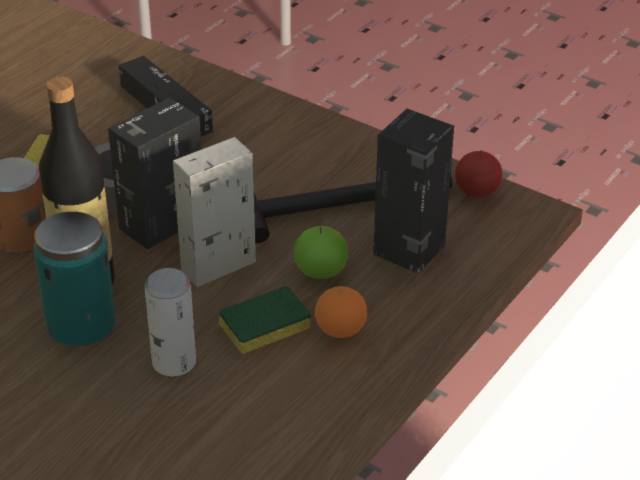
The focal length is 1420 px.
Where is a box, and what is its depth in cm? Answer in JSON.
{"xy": [151, 168], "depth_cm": 182.6}
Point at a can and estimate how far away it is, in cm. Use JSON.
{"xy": [170, 322], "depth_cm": 165.0}
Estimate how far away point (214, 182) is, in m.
1.75
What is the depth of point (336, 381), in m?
1.71
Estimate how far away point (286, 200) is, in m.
1.94
